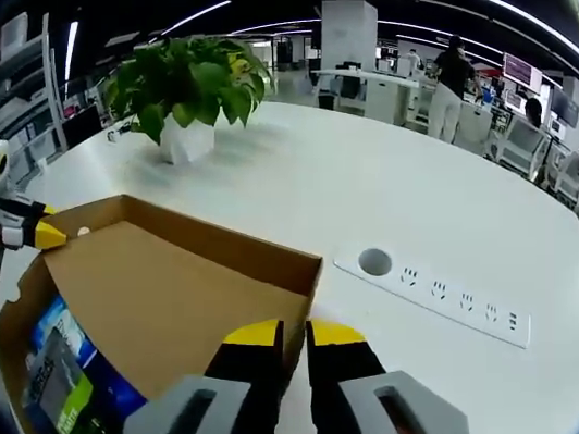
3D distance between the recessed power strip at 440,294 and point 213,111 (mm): 473
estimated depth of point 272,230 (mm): 301
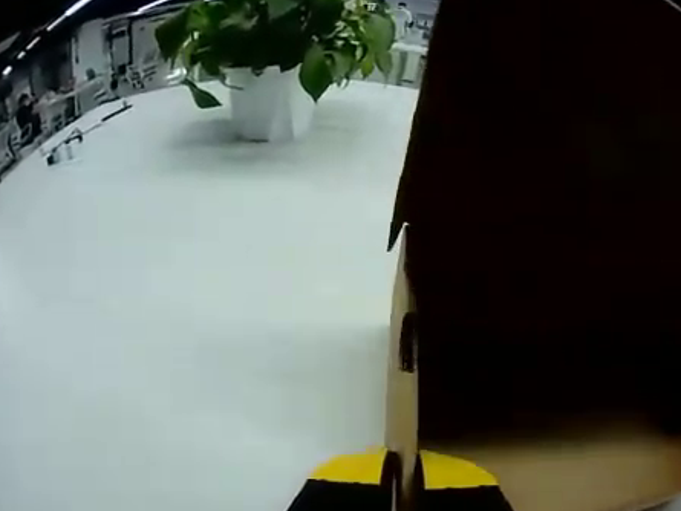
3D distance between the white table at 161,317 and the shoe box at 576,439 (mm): 317
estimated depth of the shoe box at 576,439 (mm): 133
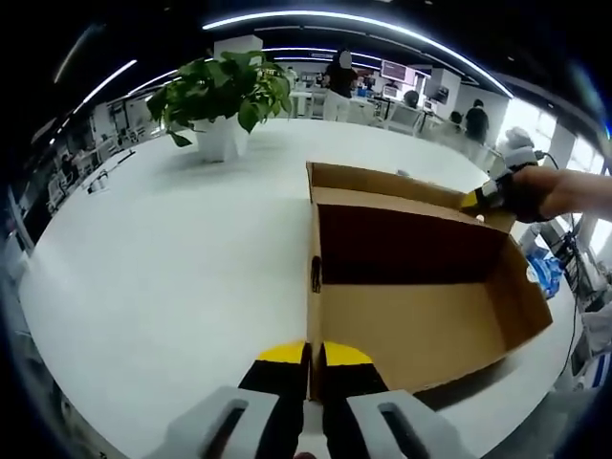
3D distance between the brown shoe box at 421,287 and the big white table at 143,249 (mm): 405
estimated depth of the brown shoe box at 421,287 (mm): 212
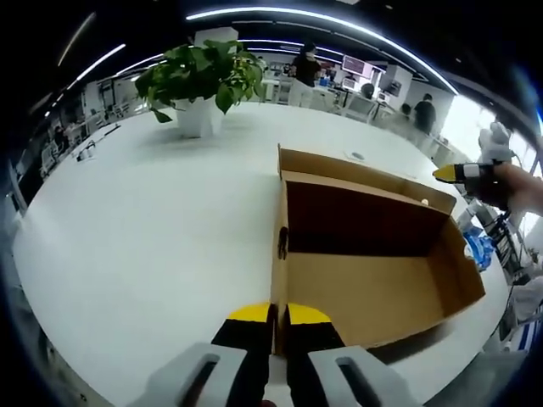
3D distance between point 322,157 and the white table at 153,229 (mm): 305
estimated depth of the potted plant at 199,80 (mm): 283
